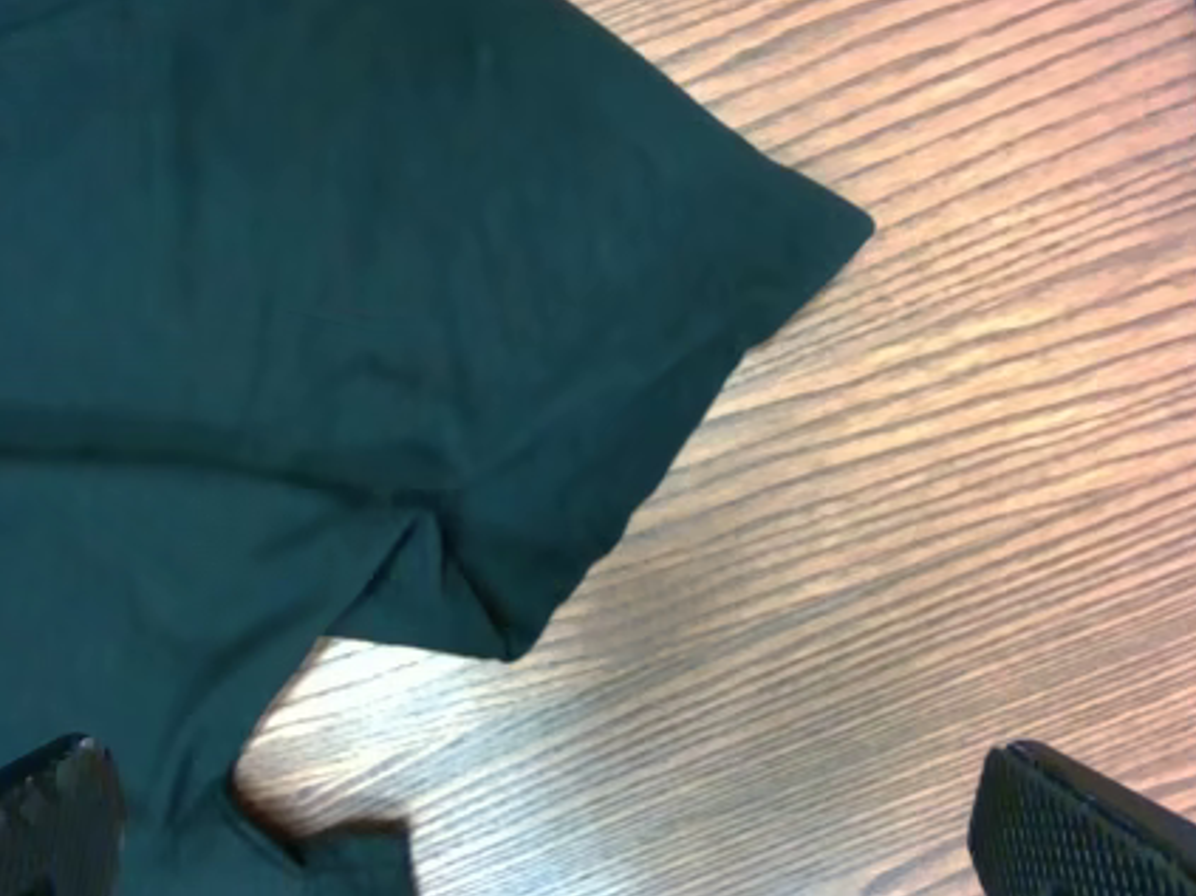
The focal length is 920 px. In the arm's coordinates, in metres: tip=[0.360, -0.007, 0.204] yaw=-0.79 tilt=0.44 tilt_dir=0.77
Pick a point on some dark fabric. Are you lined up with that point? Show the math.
Dark fabric: pixel (224, 275)
Where the gripper would land: (545, 561)
Gap right in the image ≈ -0.110 m
Gap up in the image ≈ 0.096 m
Image right, in the arm's axes = (cos(yaw), sin(yaw)) = (cos(-0.79), sin(-0.79)) = (0.704, -0.710)
Image up, in the arm's axes = (-sin(yaw), cos(yaw)) = (0.710, 0.704)
Move = gap right × image right + gap up × image up = -0.110 × (0.704, -0.710) + 0.096 × (0.710, 0.704) = (-0.009, 0.146) m
Target = tip + move = (0.360, -0.007) + (-0.009, 0.146) = (0.351, 0.139) m
Length of the move = √((-0.009)² + 0.146²) = 0.146 m
Lined up (within 0.02 m)? 0.146 ≥ 0.02, so no
